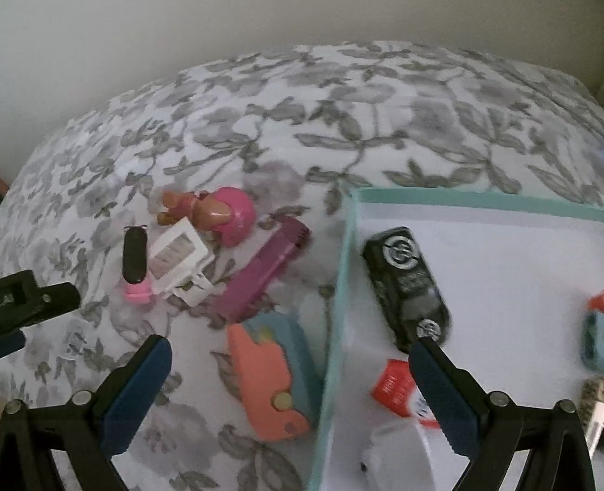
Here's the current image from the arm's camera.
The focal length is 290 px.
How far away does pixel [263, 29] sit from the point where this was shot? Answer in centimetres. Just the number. 34.9
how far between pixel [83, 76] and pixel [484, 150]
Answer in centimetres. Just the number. 72.7
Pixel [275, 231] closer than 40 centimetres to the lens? Yes
